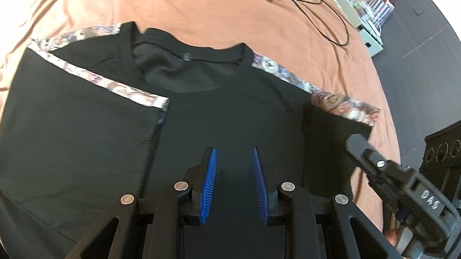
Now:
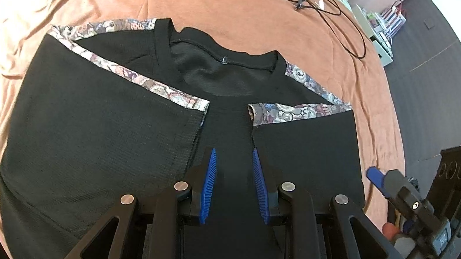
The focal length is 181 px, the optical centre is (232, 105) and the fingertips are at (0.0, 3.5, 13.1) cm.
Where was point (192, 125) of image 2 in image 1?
[150, 122]
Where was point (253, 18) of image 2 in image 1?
[219, 13]
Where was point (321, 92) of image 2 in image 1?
[296, 82]
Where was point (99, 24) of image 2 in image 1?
[71, 34]
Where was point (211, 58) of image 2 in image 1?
[172, 56]
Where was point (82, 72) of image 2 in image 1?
[56, 80]
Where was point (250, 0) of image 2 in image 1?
out of view
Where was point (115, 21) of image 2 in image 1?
[85, 29]
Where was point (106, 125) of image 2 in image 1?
[76, 127]
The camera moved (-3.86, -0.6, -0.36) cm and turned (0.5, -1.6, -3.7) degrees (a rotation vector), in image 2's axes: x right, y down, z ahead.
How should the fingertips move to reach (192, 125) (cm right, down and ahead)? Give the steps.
Same point in image 1: (150, 122)
Lens distortion: too large to triangulate
Depth ≈ 17.6 cm
Right of the camera ≈ -4.0 cm
Down from the camera ≈ 2.1 cm
Offset = (right, down, depth) − fingertips = (-4.0, 2.1, 17.6) − (0.0, 3.5, 13.1) = (-4.0, -1.4, 4.5) cm
Between the fingers? no
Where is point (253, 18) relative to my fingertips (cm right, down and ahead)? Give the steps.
Same point in image 1: (219, 13)
Lens distortion: too large to triangulate
Depth ≈ 26.8 cm
Right of the camera ≈ 3.4 cm
Down from the camera ≈ -14.1 cm
Offset = (right, down, depth) − fingertips = (3.4, -14.1, 26.8) − (0.0, 3.5, 13.1) = (3.4, -17.6, 13.7) cm
Between the fingers? no
